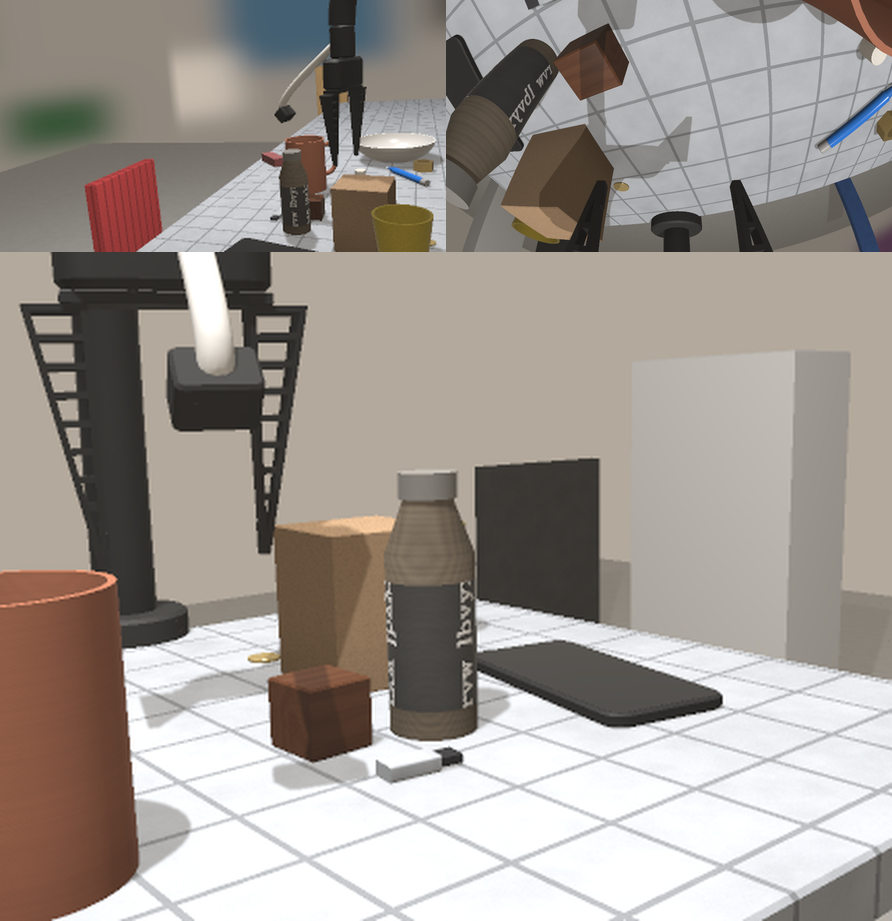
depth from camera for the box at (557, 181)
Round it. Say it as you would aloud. Seventeen centimetres
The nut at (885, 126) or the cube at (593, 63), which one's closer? The cube
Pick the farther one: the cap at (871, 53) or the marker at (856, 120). The marker
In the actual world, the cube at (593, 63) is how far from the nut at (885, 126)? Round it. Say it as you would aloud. Thirty-four centimetres
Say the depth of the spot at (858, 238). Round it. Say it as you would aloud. One hundred twenty-three centimetres
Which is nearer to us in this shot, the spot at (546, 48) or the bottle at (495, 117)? The bottle at (495, 117)
